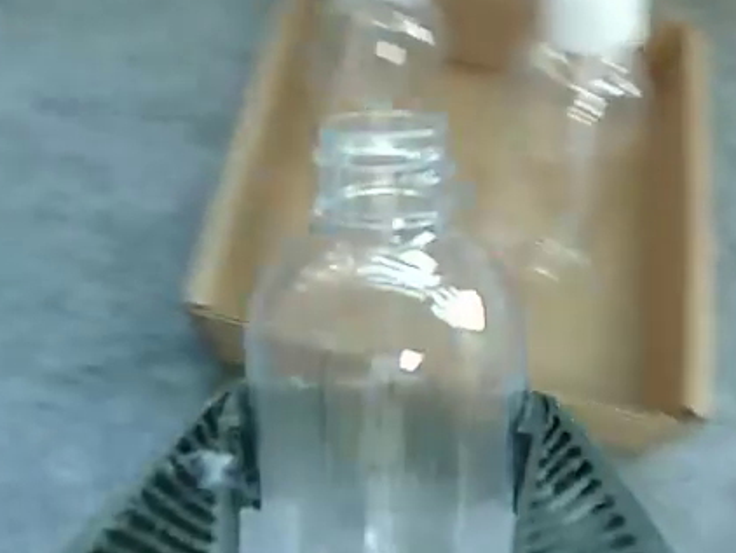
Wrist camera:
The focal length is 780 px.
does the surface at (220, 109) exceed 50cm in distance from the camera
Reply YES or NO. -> NO.
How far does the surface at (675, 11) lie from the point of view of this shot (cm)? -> 34.4cm.
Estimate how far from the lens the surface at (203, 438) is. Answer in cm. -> 11.2cm.
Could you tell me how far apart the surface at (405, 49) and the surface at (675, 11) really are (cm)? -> 18.8cm.
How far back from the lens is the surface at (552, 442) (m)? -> 0.110m.
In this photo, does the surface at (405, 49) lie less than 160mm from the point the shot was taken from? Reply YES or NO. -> NO.
